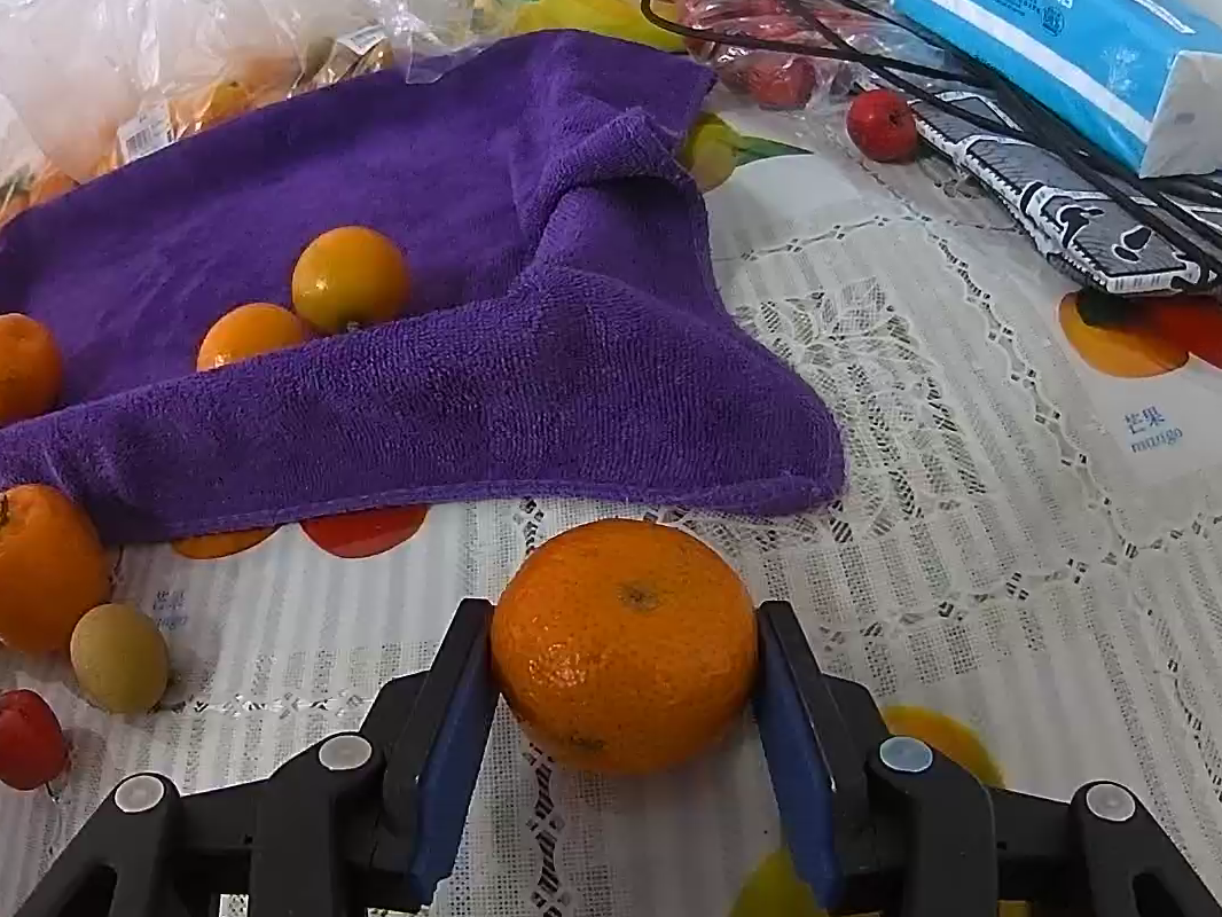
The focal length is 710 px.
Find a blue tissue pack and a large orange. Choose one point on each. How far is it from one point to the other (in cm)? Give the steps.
Blue tissue pack: pixel (1093, 40), depth ≈ 17.6 cm
Large orange: pixel (621, 631), depth ≈ 9.7 cm
Offset across the image ≈ 23.2 cm
Depth offset = 17.6 − 9.7 = 7.9 cm
Straight-line distance = √(offset across the image² + depth offset²) = √(23.2² + 7.9²) = 24.5 cm
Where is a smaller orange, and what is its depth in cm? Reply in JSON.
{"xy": [354, 273], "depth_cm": 17.2}
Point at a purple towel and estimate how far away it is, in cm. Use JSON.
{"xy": [564, 351], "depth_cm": 13.5}
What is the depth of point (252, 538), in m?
0.156
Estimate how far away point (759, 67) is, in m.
0.257
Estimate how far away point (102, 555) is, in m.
0.144
